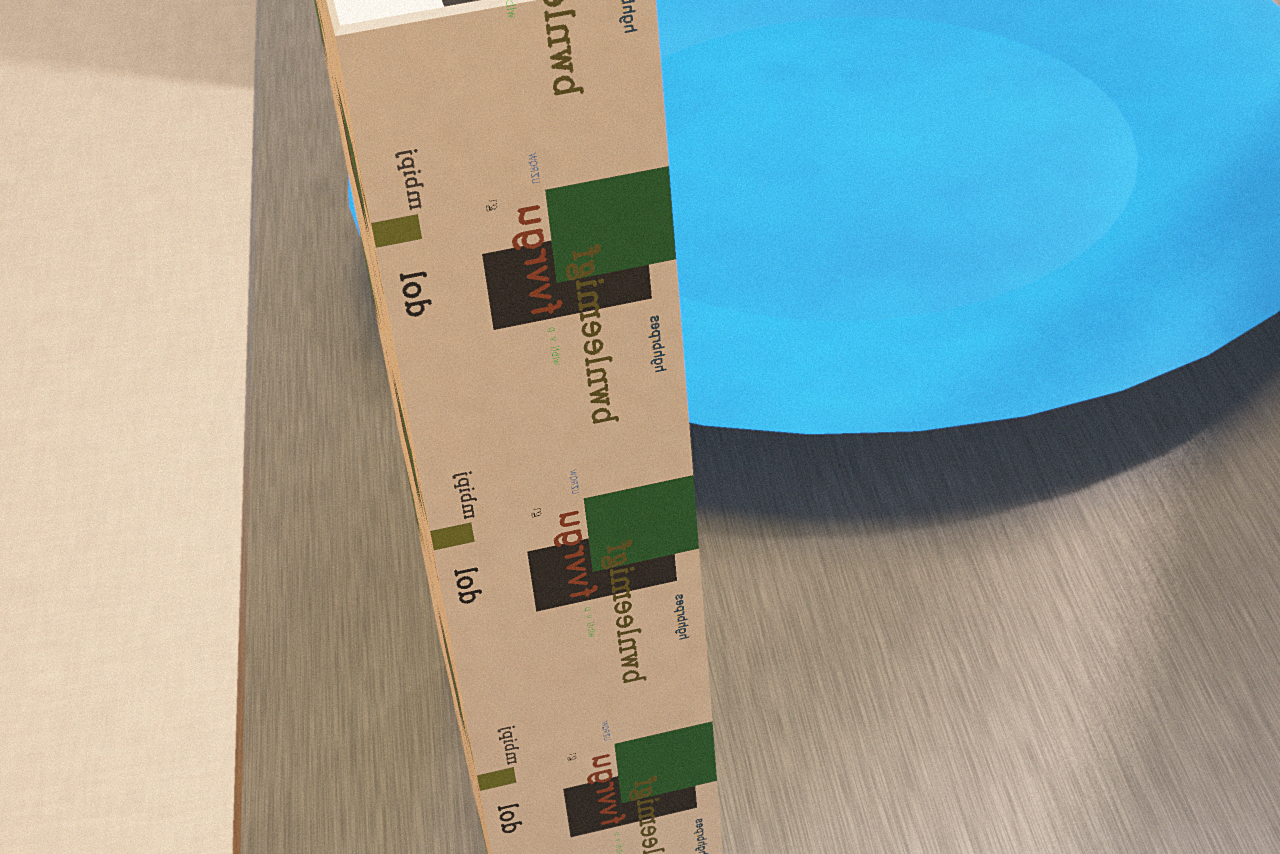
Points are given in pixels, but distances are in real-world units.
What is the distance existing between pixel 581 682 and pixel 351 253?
0.822 ft

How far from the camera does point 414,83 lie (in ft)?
0.764

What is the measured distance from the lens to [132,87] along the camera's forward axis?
251.0 centimetres

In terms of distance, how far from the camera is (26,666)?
5.636 ft

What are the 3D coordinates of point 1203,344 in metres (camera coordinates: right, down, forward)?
(0.125, -0.018, 0.444)

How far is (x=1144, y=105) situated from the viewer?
0.542 m

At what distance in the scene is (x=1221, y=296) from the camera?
18.09 inches

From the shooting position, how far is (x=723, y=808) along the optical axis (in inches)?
14.61

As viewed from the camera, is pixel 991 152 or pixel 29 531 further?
pixel 29 531

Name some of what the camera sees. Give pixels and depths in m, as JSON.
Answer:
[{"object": "plate", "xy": [963, 201], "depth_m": 0.515}]

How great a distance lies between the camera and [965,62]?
57.1 cm

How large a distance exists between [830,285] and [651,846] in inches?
7.86

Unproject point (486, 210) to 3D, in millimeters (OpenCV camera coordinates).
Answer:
(-19, -27, 245)

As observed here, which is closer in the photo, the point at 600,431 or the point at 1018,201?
the point at 600,431

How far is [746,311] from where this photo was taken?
485 mm

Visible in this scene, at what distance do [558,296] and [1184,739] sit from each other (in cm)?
18.1

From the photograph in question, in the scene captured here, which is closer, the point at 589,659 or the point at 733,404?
the point at 589,659

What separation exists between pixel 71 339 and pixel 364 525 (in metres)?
1.739
